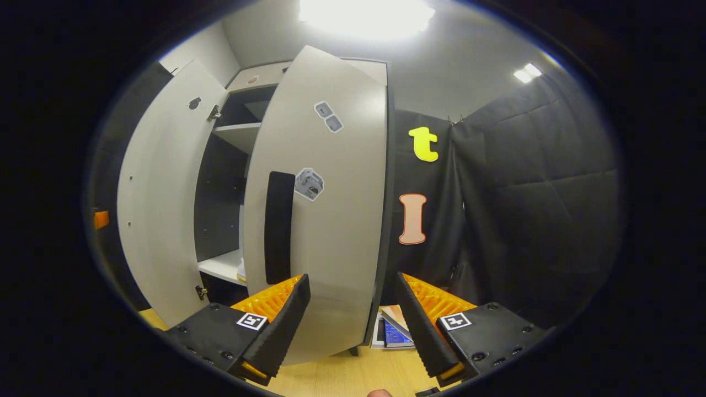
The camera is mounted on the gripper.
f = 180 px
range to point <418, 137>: 985 millimeters
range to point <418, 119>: 1010 millimeters
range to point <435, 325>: 65 millimeters
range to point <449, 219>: 916 millimeters
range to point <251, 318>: 60 millimeters
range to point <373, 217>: 319 millimeters
